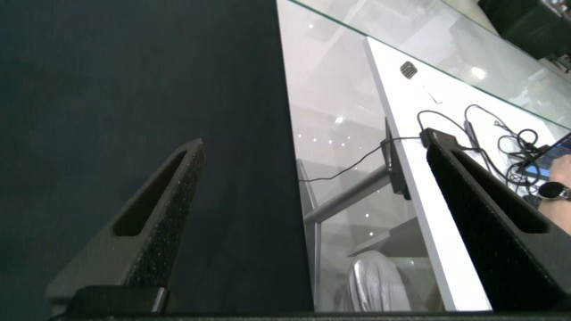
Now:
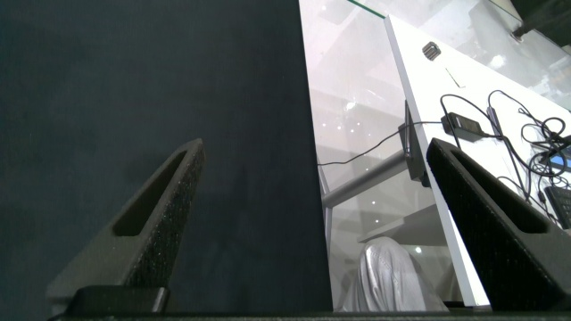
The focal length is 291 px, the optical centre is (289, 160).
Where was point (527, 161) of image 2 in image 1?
[504, 172]
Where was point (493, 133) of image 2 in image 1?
[470, 146]
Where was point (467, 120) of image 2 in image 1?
[444, 135]
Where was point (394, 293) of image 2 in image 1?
[383, 307]
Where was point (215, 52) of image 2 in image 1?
[199, 78]
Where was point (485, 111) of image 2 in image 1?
[462, 125]
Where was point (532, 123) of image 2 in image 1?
[508, 135]
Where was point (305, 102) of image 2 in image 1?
[286, 123]
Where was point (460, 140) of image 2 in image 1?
hidden
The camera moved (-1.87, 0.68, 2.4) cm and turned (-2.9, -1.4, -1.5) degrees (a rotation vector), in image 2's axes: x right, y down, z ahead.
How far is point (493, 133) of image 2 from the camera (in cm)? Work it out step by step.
In image 1: (470, 146)
Lens distortion: small
With the camera's turn undone = (470, 146) rotated by (2.9, 1.4, 1.5) degrees = (481, 136)
Shift in x = 481 - 493 = -12 px
Pixels from centre = 481 - 289 = 192 px
Depth = (focal length * move right - pixels from centre * move ahead) / shift = (291 * (-1.87) - 192 * 2.4) / (-12) = (-544.17 - 460.8) / (-12) = -1004.97 / (-12) = 83.7 cm
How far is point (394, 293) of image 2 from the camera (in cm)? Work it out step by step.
In image 1: (383, 307)
Lens distortion: small
With the camera's turn undone = (383, 307) rotated by (2.9, 1.4, 1.5) degrees = (385, 292)
Shift in x = 385 - 394 = -9 px, too small to triangulate
Estimated depth: about 77.3 cm
